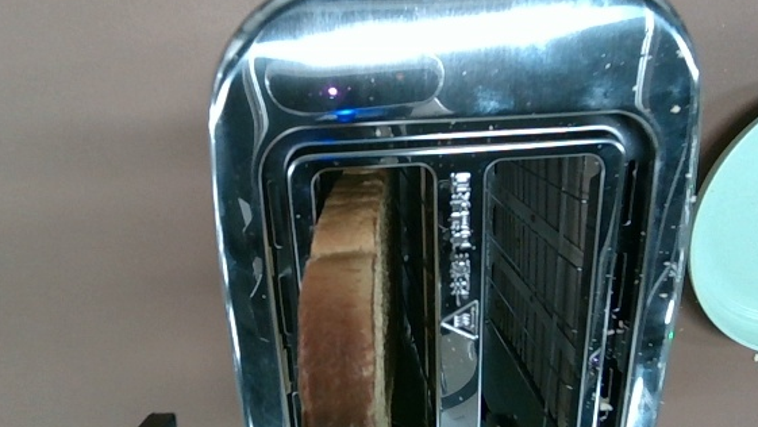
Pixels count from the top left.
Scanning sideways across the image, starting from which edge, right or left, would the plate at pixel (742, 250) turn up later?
Left
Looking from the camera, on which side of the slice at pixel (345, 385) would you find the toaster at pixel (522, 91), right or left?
Right
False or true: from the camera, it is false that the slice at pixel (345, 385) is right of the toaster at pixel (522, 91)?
True
